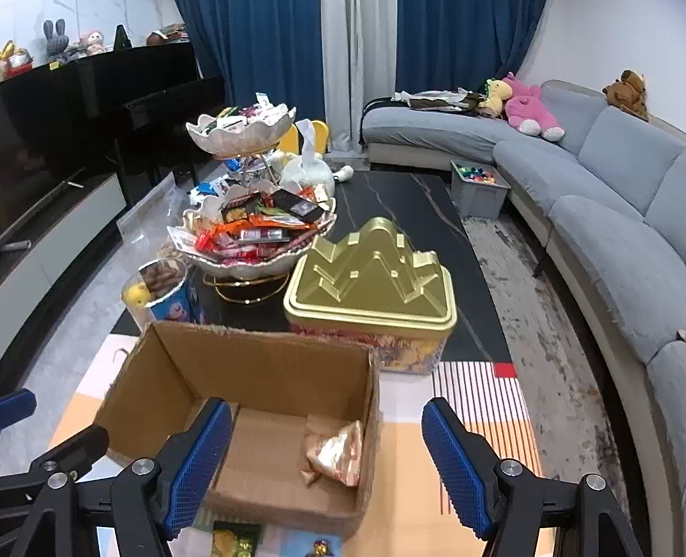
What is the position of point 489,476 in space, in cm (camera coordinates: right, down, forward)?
(4.1, 5.2, 6.9)

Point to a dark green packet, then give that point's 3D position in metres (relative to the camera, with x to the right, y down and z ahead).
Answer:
[233,556], at (-0.109, 0.279, 0.224)

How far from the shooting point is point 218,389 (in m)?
0.35

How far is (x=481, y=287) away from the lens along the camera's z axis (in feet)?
1.86

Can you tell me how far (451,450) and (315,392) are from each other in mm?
255

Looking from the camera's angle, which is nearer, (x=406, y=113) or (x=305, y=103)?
(x=406, y=113)

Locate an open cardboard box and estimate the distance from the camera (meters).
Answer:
(242, 371), 0.315 meters

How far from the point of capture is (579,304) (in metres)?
0.90

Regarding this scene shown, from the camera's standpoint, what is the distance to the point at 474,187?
149.3 centimetres

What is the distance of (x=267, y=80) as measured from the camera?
6.890 feet

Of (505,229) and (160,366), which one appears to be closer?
(160,366)

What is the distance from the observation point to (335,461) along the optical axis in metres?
0.27

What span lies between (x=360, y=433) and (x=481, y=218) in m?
1.56

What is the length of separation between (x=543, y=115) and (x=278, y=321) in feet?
7.15

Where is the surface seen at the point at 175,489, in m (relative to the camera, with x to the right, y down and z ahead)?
(-0.043, 0.053, 0.062)

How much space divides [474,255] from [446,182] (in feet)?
4.24

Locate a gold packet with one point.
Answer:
[336, 452]

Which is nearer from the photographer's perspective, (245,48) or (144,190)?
(144,190)

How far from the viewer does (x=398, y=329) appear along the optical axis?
0.36 m

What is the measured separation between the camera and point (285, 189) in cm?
62.8
